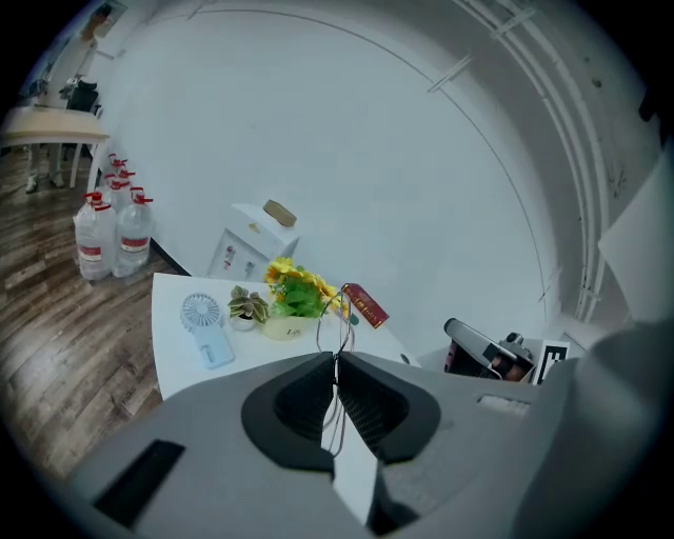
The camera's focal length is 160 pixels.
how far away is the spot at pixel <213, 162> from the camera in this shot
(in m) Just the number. 0.775
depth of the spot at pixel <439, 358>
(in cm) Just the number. 139.5
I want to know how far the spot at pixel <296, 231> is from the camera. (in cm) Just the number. 88.0
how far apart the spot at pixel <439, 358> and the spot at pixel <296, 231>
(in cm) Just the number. 182.7
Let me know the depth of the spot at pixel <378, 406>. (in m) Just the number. 0.065
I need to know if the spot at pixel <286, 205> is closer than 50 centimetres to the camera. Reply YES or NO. NO.
